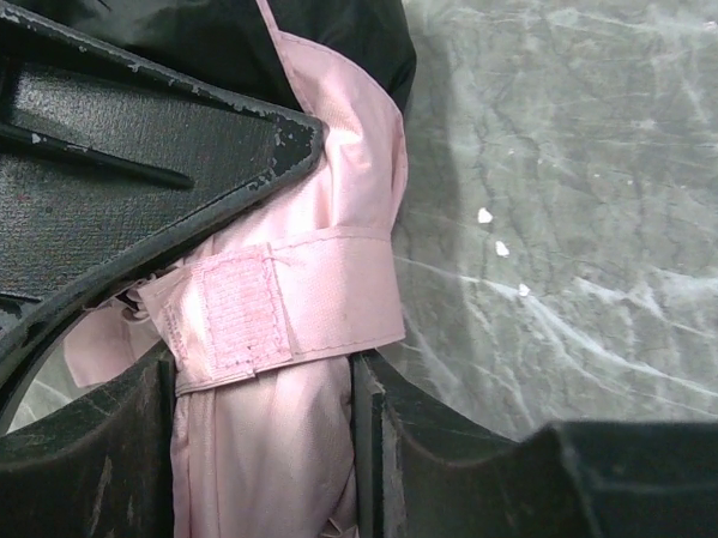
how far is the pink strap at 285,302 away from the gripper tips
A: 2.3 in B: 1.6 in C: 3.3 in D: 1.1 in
B: 1.6 in
